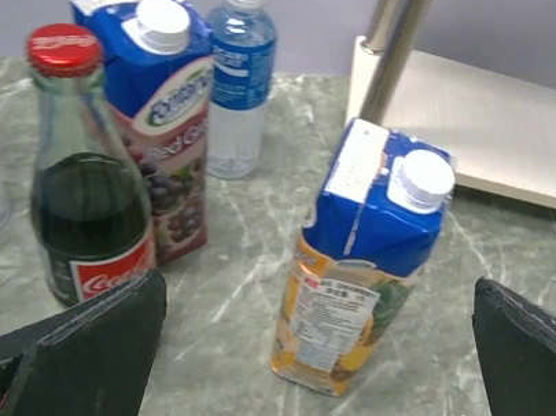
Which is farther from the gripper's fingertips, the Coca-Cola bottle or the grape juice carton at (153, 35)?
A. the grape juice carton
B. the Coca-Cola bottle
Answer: A.
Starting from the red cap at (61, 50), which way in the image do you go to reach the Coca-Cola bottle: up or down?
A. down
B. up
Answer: A.
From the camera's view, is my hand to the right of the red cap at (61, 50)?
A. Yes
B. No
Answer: A.
